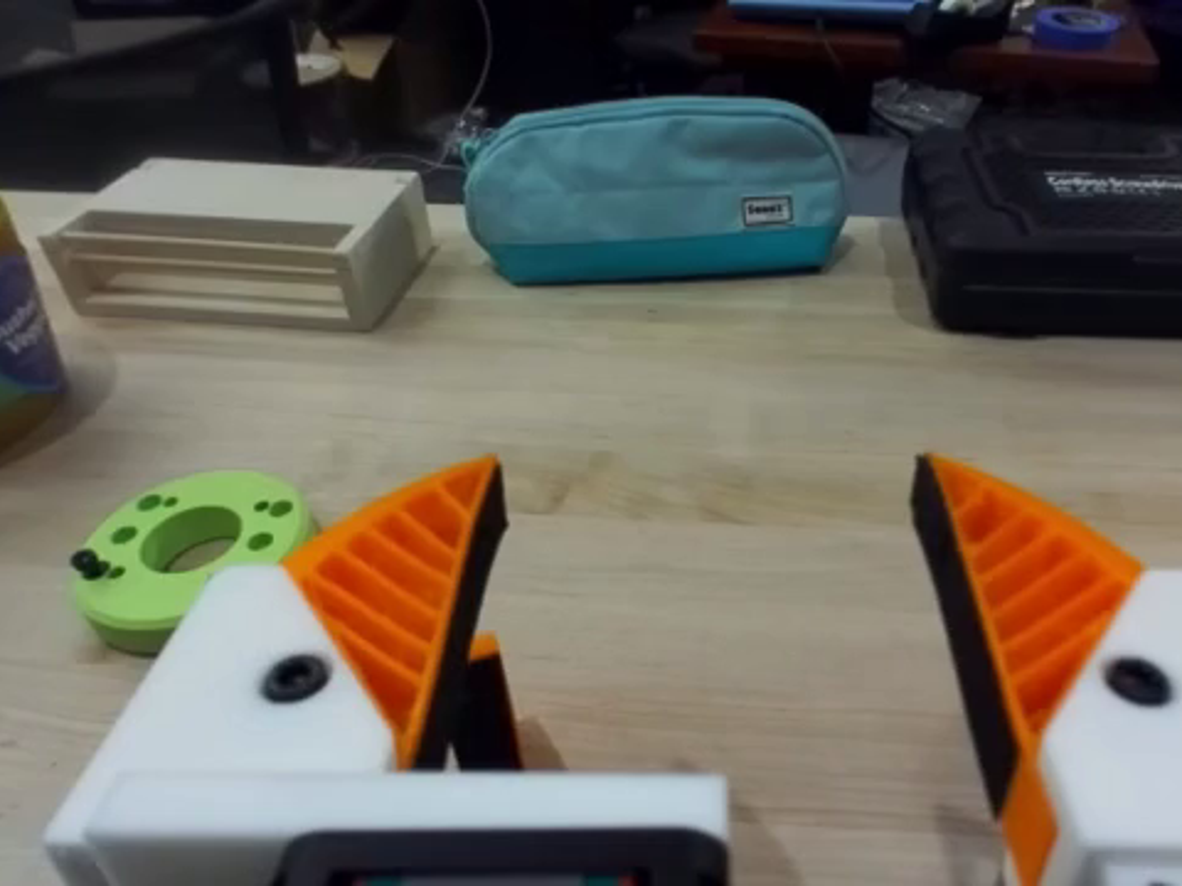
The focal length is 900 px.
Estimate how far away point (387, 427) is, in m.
0.455
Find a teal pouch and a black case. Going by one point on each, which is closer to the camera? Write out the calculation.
Teal pouch: pixel (656, 183), depth ≈ 54.3 cm
Black case: pixel (1124, 227), depth ≈ 49.2 cm
Depths: 49.2 < 54.3
Closer: black case
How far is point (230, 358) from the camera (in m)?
0.502
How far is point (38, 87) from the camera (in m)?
0.959
